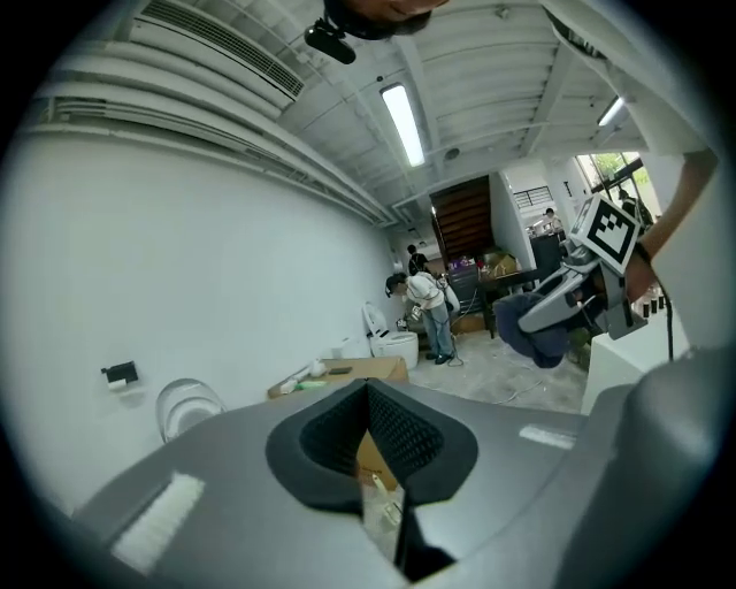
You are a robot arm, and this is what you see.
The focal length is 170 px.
Can you tell how far point (403, 284) is from the camera in centimetres?
195
Quick one: point (380, 318) nearer the lens than point (409, 208)? Reply YES or NO.
YES
Point (472, 330) and point (499, 289): distance in centimetres?
84
Could you estimate how far point (472, 330) is from the camera in centimetres?
265
Need the closer of point (499, 289) and point (473, 323) to the camera.
point (499, 289)
From where this photo was taken, how far away is point (291, 158) in centimetres?
124
